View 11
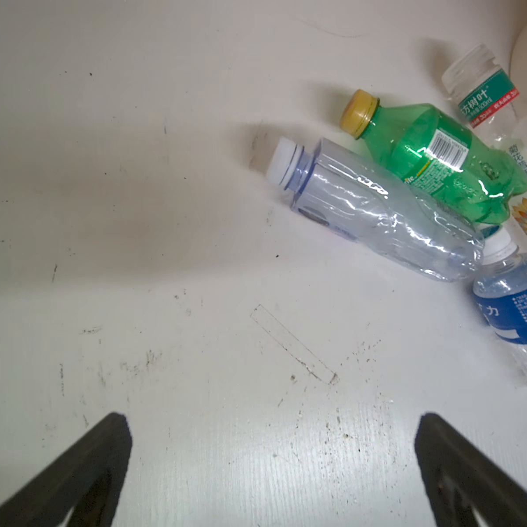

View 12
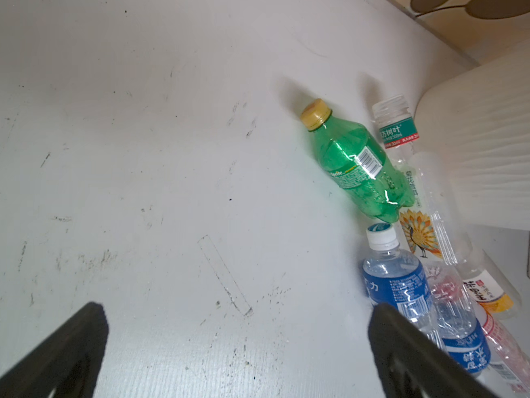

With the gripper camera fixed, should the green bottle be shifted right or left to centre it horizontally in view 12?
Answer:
left
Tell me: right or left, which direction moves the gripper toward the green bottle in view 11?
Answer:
right
